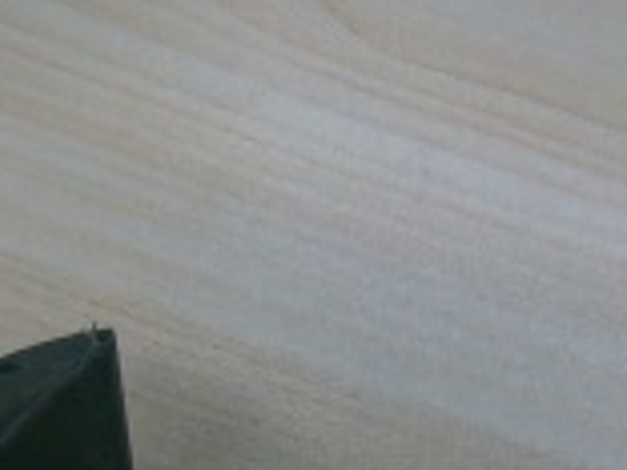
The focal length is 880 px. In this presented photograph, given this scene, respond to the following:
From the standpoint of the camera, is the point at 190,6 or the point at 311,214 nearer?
the point at 311,214

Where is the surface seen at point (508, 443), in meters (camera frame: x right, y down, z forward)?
(0.023, 0.024, 0.098)

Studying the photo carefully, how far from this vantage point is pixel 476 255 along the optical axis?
0.11m

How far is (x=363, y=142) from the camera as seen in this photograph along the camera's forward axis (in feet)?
0.41

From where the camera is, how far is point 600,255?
0.11 meters

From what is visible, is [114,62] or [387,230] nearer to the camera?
[387,230]

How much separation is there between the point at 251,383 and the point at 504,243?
37mm

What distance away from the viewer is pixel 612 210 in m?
0.11

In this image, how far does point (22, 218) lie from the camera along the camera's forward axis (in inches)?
4.93

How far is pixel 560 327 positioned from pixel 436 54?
0.05m

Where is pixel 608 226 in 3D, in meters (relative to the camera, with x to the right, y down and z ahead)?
(0.039, -0.001, 0.112)

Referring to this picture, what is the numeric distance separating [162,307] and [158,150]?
2.5cm

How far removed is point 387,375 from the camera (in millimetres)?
105

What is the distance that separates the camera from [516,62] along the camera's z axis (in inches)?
5.06

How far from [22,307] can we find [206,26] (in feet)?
0.17

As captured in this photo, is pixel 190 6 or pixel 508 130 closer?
pixel 508 130

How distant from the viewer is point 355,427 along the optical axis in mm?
102

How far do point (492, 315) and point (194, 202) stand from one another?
1.70 inches

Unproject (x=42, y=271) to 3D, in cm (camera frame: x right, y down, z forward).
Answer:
(-3.4, 0.5, 12.0)

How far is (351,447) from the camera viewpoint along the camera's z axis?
101 mm

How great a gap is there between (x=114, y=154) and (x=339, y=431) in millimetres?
53
